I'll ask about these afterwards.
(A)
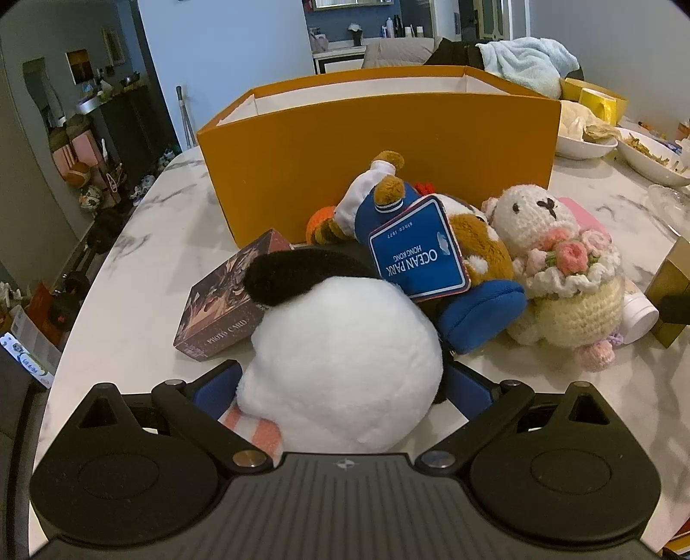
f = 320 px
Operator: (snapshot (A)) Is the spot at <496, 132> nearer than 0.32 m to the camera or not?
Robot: yes
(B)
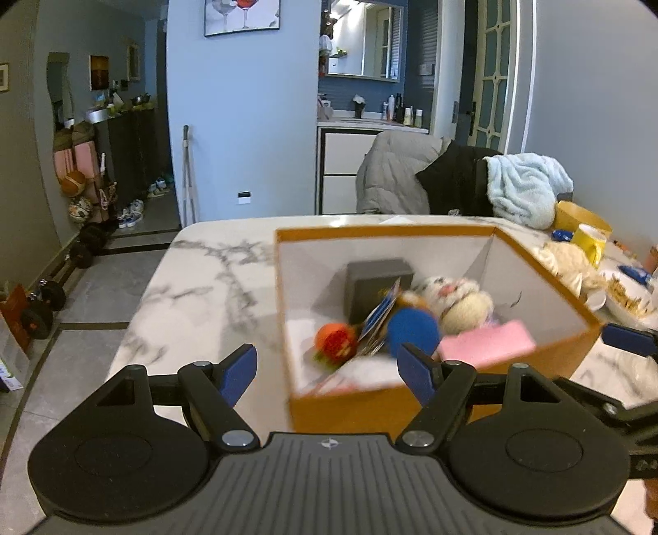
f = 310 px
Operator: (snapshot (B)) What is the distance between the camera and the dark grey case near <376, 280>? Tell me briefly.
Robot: 0.312 m from the camera.
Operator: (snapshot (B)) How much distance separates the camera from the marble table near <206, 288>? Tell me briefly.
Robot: Around 0.382 m.
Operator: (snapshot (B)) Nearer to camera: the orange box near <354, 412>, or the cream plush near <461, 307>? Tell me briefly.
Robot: the orange box
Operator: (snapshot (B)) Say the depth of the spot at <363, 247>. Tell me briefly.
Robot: Depth: 0.328 m.
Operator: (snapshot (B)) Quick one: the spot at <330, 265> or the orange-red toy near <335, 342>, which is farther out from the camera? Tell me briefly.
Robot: The spot at <330, 265>.
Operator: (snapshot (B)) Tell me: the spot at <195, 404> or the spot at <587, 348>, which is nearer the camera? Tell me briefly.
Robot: That would be the spot at <195, 404>.
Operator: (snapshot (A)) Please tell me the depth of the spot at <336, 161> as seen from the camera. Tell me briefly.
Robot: The spot at <336, 161> sits about 0.220 m away.
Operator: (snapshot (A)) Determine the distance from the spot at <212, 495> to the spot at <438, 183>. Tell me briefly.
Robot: The distance is about 0.251 m.
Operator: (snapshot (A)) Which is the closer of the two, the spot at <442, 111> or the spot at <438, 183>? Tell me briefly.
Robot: The nearer one is the spot at <442, 111>.
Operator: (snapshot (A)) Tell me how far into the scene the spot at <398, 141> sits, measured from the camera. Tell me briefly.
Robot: About 0.215 m from the camera.
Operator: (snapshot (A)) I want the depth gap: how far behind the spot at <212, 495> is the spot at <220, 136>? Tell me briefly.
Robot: The gap is 0.149 m.
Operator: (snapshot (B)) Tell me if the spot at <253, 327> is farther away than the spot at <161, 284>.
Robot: no
